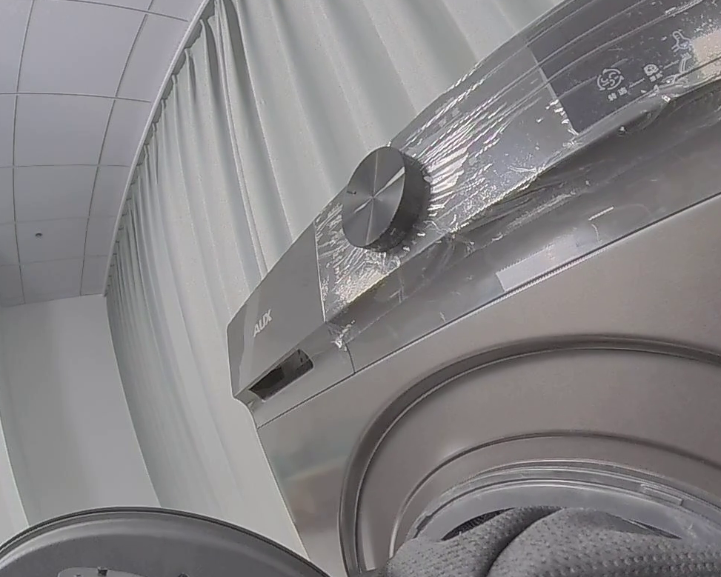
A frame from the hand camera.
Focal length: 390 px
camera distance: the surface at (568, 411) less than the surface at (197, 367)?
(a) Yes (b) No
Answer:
(a)
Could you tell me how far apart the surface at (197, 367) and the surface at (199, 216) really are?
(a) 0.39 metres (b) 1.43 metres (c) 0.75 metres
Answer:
(c)
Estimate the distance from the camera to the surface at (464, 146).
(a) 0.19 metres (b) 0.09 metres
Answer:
(a)
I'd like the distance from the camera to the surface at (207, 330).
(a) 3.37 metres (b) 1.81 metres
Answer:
(b)
